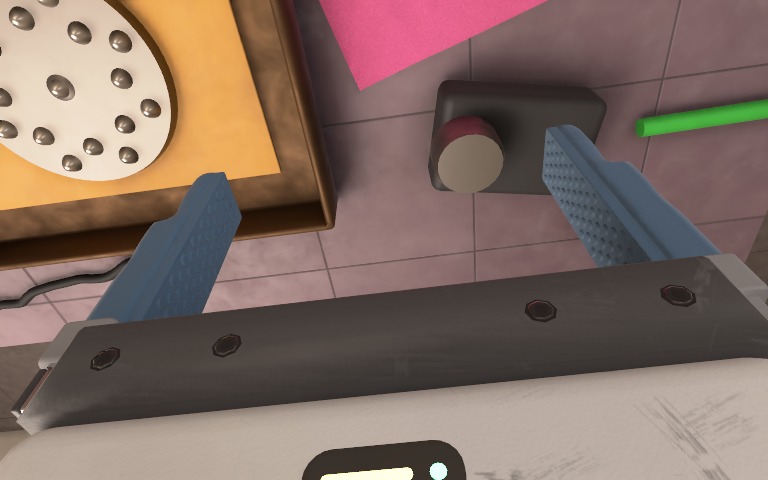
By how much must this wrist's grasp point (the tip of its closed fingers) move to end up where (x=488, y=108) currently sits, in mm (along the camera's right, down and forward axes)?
(110, -115, 317)

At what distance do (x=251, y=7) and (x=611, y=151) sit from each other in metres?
0.456

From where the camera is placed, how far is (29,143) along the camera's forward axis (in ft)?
1.707

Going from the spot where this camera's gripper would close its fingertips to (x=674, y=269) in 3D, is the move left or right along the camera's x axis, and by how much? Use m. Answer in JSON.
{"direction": "right", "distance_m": 0.047}

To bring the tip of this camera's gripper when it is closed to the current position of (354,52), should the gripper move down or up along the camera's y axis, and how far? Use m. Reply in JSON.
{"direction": "up", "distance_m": 0.182}

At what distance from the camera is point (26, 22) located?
440 millimetres

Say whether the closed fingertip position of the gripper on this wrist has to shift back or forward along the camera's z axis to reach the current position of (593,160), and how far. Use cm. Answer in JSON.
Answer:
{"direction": "back", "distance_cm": 3.3}

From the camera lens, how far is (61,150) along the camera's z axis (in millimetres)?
526

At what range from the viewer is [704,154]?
58.3 cm

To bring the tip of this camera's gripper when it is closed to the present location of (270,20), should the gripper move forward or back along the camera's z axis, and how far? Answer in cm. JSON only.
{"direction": "forward", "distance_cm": 30.6}

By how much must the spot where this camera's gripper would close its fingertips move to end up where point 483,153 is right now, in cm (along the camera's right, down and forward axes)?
(10.1, -6.5, 30.4)

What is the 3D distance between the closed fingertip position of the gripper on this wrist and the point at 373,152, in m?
0.418

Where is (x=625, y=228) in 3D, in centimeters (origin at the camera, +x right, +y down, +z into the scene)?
(5.6, -0.3, 10.5)

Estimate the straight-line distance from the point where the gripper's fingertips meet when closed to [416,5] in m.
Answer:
0.382

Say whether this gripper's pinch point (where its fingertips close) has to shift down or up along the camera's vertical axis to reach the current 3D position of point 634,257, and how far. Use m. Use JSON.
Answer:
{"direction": "down", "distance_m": 0.027}

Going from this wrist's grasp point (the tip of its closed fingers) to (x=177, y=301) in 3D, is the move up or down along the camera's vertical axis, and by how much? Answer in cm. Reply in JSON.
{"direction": "down", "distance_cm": 3.9}

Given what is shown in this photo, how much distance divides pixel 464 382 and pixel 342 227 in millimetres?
579

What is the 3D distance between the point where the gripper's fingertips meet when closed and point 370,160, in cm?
42.3

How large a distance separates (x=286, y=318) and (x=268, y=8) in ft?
1.538

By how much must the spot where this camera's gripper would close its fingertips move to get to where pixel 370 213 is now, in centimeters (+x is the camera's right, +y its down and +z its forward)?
(-1.9, -1.3, 46.3)
